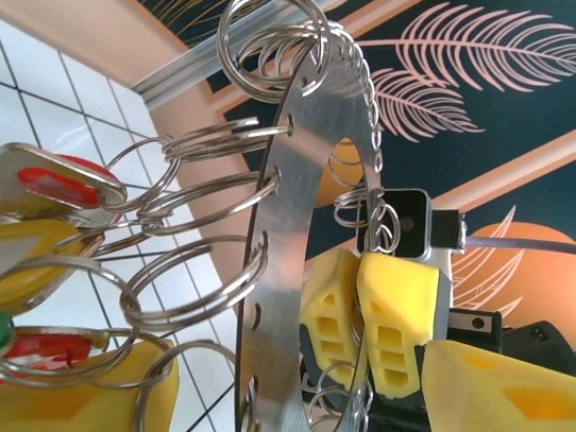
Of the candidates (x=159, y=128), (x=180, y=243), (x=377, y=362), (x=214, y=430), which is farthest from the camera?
(x=159, y=128)

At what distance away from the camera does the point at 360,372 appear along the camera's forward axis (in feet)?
0.56

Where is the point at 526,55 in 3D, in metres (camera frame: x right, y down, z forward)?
(0.382, -0.257, 0.656)

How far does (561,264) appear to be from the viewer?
0.64 m

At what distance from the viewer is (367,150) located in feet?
0.49

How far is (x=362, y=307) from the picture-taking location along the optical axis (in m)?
0.16

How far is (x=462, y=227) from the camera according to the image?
247 mm

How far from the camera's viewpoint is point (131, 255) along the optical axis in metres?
0.50

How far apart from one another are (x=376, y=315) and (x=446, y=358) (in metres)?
0.08

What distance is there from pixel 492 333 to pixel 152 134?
63.3 cm

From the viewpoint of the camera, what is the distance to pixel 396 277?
0.530 feet

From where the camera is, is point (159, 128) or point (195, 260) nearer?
point (195, 260)

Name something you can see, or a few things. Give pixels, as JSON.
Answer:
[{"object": "keyring", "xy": [307, 214]}]

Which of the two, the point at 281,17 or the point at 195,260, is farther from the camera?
the point at 281,17

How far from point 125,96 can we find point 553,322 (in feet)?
2.50

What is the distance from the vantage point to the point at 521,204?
65.3cm

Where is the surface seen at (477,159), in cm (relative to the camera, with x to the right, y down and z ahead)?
(30.7, -9.1, 67.0)

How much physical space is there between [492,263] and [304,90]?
67.0cm
